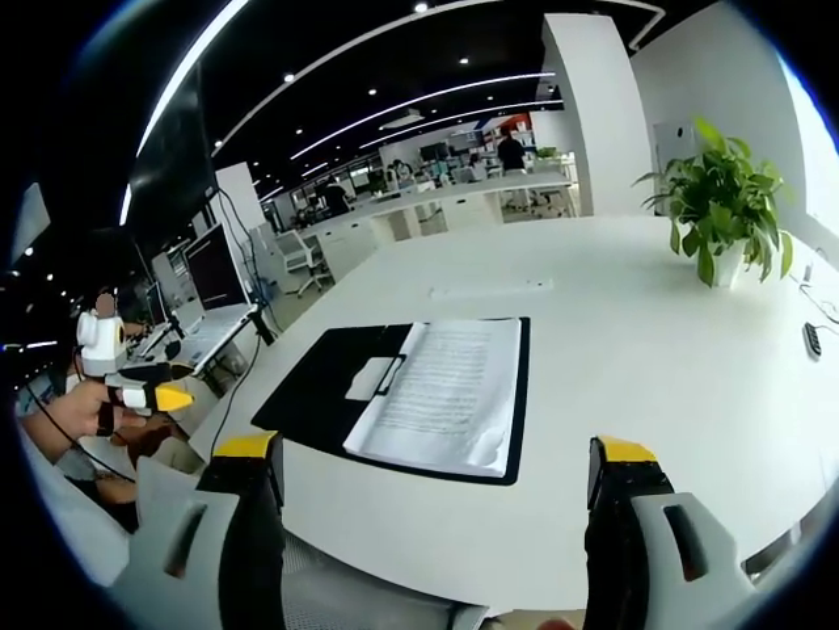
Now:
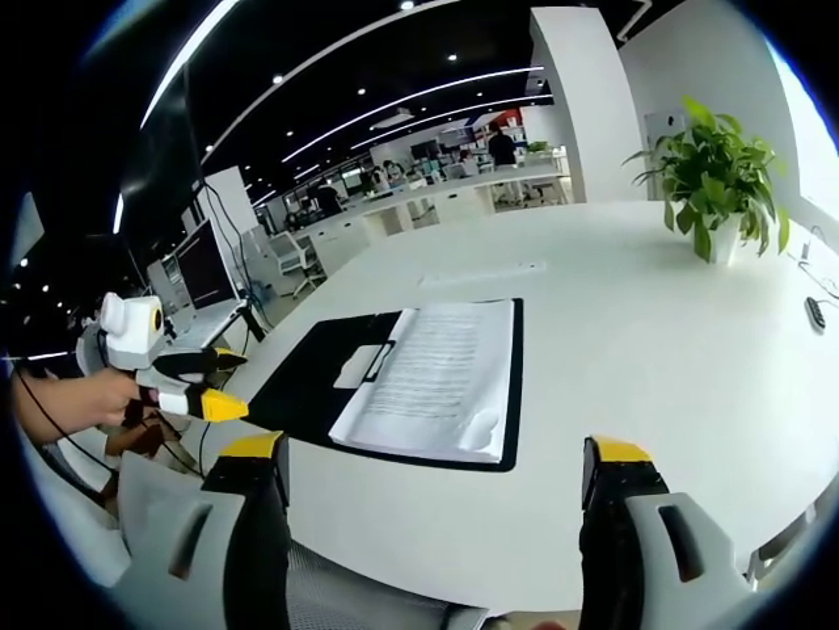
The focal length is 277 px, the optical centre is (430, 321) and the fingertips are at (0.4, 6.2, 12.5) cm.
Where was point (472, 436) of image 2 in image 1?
[479, 453]
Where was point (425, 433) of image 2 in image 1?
[436, 448]
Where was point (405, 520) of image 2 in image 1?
[417, 527]
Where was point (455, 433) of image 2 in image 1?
[464, 450]
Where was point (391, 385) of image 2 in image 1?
[402, 400]
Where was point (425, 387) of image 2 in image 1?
[435, 404]
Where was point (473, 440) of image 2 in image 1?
[481, 456]
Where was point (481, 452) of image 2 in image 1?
[488, 467]
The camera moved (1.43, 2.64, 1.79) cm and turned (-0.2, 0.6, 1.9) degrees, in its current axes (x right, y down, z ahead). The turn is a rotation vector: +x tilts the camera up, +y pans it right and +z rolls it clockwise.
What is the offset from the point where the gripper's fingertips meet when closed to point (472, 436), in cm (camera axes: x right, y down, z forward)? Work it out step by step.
Match in image 1: (479, 453)
Lens distortion: too large to triangulate
Depth ≈ 26.4 cm
Right of the camera ≈ 4.2 cm
Down from the camera ≈ 11.8 cm
From the fingertips = (right, down, depth) − fingertips = (4.2, 11.8, 26.4) − (0.4, 6.2, 12.5) = (3.8, 5.6, 13.9) cm
Is that point where the fingertips would close? no
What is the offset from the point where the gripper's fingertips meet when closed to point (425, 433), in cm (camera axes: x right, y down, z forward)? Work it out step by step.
Match in image 1: (436, 448)
Lens distortion: too large to triangulate
Depth ≈ 28.8 cm
Right of the camera ≈ -0.6 cm
Down from the camera ≈ 12.4 cm
From the fingertips = (right, down, depth) − fingertips = (-0.6, 12.4, 28.8) − (0.4, 6.2, 12.5) = (-1.0, 6.2, 16.3) cm
Is that point where the fingertips would close? no
